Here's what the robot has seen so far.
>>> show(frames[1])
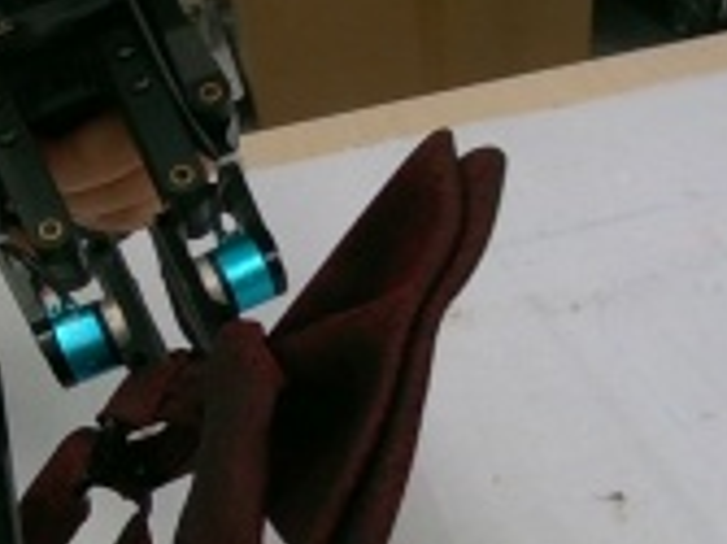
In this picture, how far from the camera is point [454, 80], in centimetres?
209.7
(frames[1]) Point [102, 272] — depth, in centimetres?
19.5
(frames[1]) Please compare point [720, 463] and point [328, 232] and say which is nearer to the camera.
point [720, 463]
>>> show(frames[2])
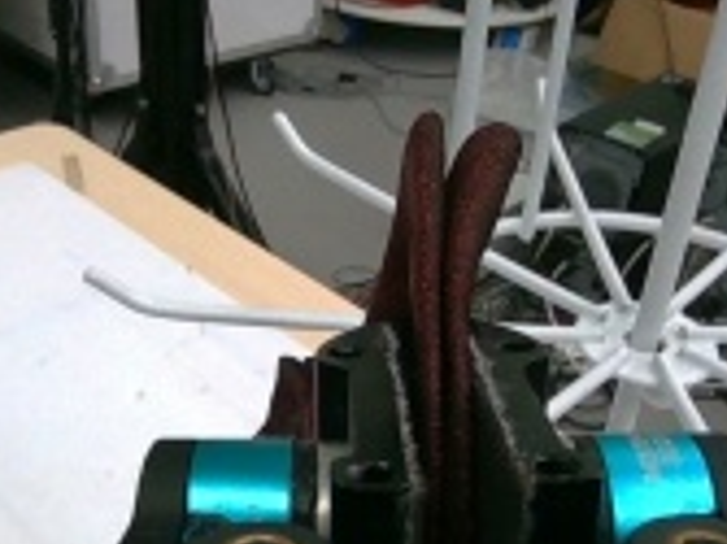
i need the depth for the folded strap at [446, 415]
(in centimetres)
9.9
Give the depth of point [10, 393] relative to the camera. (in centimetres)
46.9
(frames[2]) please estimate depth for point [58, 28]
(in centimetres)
138.5
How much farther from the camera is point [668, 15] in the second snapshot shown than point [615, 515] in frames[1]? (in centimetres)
216.7
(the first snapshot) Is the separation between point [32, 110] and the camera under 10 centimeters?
No.
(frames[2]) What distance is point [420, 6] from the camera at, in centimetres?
296.2
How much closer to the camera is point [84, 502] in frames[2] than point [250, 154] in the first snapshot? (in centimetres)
20.6
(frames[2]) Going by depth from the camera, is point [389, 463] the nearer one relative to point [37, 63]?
Yes.
